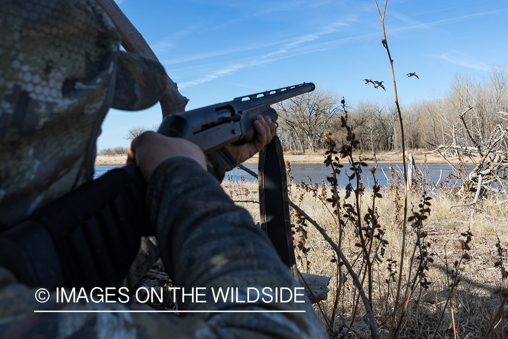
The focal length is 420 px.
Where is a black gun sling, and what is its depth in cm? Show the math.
Location: (276, 202)
Endpoints: (268, 144), (296, 280)
Size in the image = √((296 - 268)² + (280 - 144)²) = 139 px
Real size ≈ 26.0 cm
Distance from the camera = focal length · real size / size in the image = 420 · 26.0 / 139 = 78.6 cm
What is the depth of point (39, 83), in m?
0.336
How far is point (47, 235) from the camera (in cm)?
33.3
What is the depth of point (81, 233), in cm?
35.1
